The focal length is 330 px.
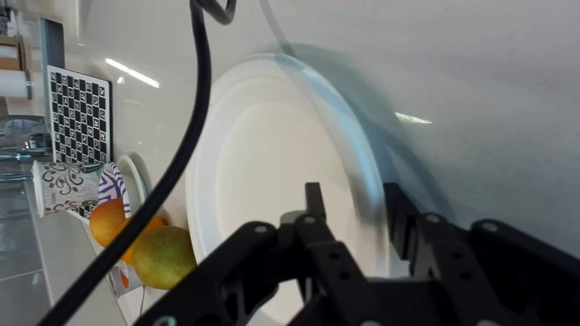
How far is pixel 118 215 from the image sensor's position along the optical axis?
0.459 metres

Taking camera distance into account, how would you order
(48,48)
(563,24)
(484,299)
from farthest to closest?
(48,48) → (563,24) → (484,299)

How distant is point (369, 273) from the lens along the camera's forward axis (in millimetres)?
157

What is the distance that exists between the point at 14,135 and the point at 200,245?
136.8 centimetres

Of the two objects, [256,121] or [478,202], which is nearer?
[478,202]

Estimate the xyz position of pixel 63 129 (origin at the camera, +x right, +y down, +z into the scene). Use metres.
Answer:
(-0.475, -0.075, 0.689)

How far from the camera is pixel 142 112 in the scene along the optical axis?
465 mm

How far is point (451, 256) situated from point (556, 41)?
0.290ft

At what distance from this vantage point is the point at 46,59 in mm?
1161

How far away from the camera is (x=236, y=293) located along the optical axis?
9.7 cm

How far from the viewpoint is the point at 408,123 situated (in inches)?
6.44

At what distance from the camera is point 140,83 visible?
459mm

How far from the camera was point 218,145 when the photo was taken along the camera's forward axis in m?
0.287

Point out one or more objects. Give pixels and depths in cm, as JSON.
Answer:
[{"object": "cup", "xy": [68, 186], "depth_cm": 51.7}]

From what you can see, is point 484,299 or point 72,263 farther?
point 72,263

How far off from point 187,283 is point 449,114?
0.417 ft

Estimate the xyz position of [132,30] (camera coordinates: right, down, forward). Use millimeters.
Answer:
(-220, -187, 460)

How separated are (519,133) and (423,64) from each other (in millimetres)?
51
